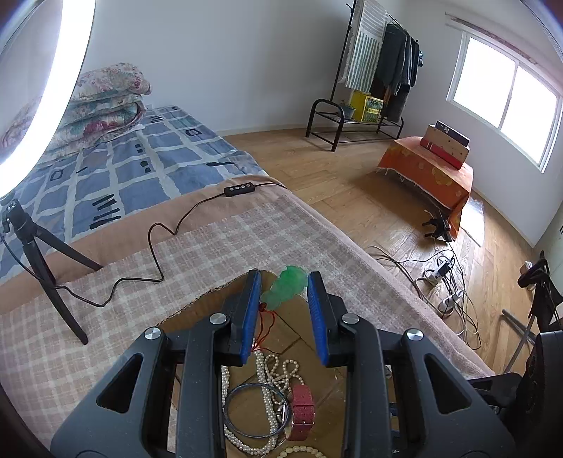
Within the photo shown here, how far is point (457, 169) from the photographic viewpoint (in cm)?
125.8

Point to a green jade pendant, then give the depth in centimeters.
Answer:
(287, 285), 11.8 centimeters

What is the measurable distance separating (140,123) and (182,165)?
581 millimetres

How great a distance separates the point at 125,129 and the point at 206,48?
2.706ft

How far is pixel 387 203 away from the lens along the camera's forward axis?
4.018ft

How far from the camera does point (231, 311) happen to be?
85 mm

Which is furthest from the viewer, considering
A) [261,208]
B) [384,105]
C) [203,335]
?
[384,105]

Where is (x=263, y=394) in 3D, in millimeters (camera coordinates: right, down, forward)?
(-22, 193, 186)

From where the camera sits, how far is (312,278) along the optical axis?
0.370ft

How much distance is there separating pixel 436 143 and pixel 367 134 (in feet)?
3.744

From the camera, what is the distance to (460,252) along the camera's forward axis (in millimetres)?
998

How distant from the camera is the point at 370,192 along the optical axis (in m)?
1.273

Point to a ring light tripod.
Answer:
(46, 278)

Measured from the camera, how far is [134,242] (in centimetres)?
31.4

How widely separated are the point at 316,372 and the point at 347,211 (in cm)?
94.3

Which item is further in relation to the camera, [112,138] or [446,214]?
[446,214]

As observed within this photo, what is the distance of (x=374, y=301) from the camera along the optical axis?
30.7cm

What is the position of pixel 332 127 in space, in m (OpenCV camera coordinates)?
(0.532, -1.007, 2.123)

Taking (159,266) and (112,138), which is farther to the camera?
(112,138)
